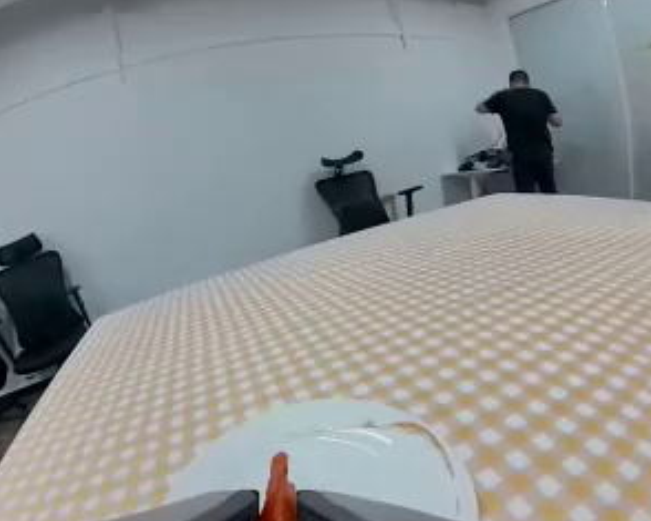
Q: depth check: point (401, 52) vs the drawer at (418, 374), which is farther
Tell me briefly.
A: I can't tell, because I don't see any drawer.
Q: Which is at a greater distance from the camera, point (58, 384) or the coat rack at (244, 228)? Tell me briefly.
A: I don't see the coat rack anywhere in the frame.
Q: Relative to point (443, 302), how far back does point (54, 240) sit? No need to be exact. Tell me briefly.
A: Close to 1.6 meters.
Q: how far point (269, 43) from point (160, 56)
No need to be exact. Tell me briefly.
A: Best guess: 0.8 meters.
